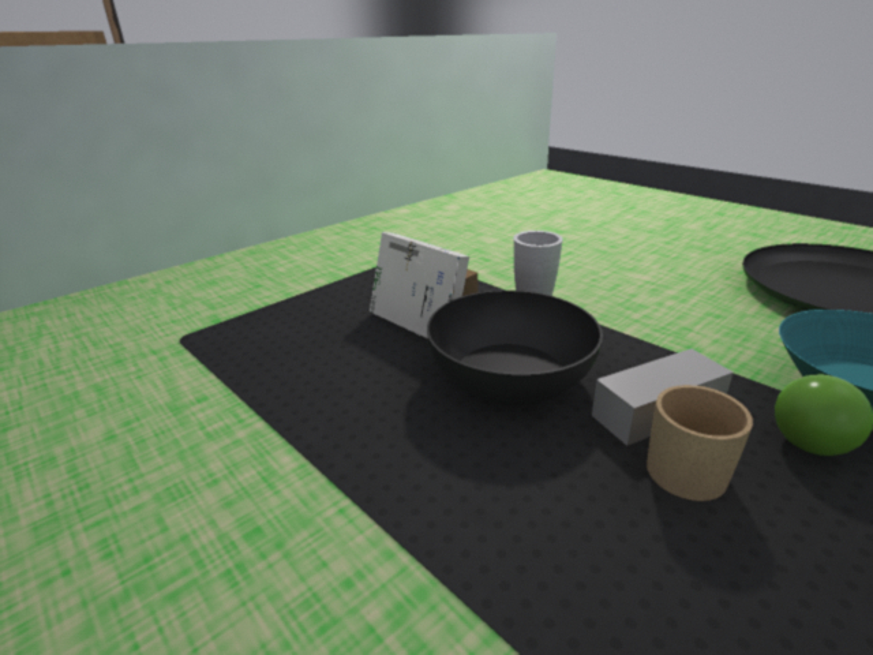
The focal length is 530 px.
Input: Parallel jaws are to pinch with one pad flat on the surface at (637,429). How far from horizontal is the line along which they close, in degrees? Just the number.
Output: 0
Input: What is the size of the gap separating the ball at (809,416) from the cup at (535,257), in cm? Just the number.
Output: 24
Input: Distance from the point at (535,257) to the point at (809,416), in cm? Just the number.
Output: 28
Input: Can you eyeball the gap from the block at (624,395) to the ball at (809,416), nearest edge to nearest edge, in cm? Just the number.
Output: 3
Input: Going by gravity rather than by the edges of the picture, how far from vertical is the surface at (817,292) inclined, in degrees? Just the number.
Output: 90
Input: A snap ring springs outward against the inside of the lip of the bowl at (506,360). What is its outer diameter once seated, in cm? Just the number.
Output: 14
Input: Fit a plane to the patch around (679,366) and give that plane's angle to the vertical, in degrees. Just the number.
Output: 90
